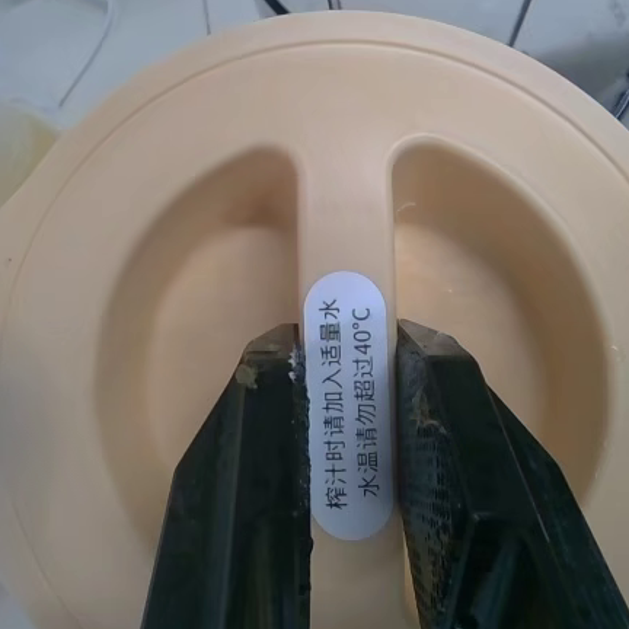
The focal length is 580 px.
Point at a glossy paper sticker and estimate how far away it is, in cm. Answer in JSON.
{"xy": [350, 402], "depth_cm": 9.1}
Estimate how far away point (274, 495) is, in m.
0.062
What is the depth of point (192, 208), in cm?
11.2
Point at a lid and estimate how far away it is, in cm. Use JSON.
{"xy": [185, 278], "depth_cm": 11.8}
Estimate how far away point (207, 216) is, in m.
0.115
